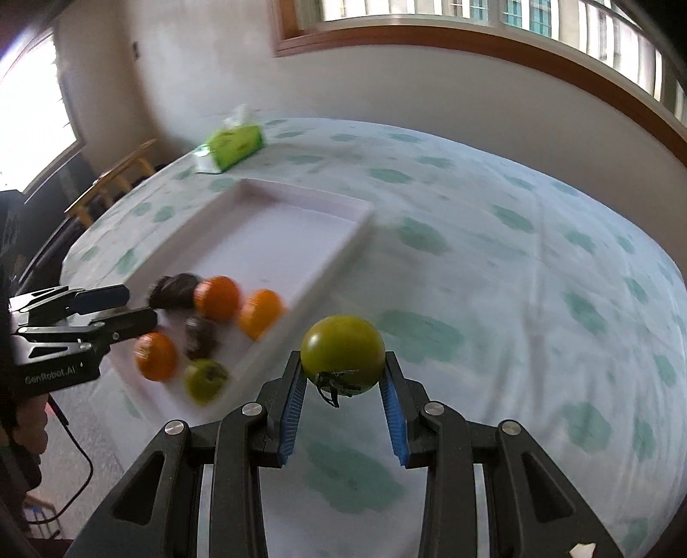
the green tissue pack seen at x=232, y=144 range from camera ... 43.0cm.
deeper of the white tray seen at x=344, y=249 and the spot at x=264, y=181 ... The spot at x=264, y=181.
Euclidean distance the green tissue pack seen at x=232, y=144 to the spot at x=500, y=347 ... 54.0cm.
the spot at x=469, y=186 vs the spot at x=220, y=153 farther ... The spot at x=220, y=153.
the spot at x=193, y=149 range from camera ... 155.5cm.
